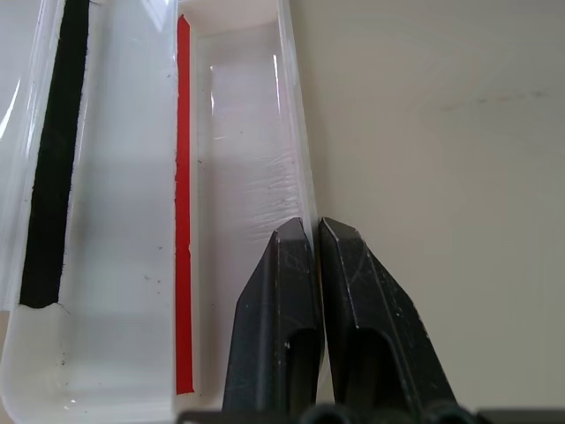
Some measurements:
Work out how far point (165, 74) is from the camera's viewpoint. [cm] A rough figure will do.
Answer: 13 cm
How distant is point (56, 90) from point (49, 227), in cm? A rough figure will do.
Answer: 5 cm
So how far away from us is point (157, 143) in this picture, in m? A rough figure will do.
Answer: 0.12 m
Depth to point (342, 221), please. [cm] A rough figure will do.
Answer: 10 cm
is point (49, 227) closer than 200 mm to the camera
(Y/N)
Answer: Y
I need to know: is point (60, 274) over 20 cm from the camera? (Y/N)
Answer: N
